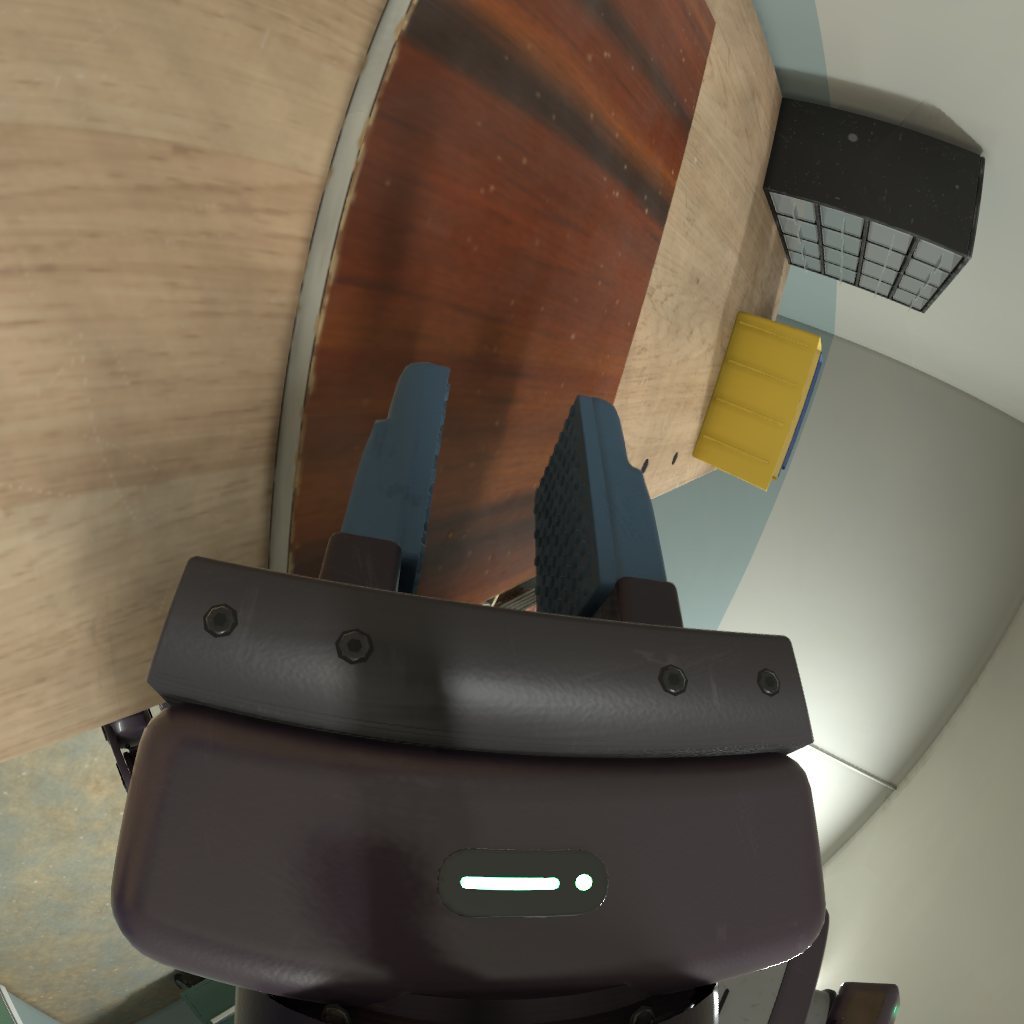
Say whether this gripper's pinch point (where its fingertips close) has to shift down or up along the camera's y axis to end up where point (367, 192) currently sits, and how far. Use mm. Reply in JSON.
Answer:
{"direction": "up", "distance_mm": 89}

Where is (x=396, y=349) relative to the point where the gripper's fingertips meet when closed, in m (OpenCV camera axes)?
(-0.041, -0.045, 0.063)

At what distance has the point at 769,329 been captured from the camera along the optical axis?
0.64 m

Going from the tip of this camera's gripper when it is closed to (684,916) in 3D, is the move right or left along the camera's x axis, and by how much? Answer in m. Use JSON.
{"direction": "right", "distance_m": 0.024}

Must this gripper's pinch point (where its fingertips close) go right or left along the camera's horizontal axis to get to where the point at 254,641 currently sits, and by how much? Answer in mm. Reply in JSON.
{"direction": "left", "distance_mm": 28}

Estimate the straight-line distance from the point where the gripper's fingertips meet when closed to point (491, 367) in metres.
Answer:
0.13

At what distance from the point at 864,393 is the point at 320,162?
292.7cm

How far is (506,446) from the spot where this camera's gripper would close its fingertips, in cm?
15.9

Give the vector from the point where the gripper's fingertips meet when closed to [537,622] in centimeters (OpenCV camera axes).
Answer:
(0.7, 3.3, -6.1)

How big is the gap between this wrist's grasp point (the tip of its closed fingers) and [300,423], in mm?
85

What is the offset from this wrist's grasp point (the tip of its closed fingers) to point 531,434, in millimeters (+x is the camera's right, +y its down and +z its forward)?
(15, -27, 175)

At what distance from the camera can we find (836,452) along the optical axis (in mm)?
2429

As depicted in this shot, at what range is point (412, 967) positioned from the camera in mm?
38

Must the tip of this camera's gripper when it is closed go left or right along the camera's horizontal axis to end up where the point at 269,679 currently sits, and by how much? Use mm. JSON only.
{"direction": "left", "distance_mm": 25}

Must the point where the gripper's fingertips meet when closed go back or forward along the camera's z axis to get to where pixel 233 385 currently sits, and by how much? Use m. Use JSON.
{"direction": "forward", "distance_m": 0.030}

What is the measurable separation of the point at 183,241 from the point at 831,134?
0.77m

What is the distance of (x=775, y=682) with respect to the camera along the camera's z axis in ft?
0.23

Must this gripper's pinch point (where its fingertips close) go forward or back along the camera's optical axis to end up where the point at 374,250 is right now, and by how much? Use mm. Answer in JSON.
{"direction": "forward", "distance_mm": 33}

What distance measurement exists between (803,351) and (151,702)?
76.7 cm

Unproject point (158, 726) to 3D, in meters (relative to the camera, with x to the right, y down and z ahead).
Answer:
(-0.041, 0.025, 0.047)
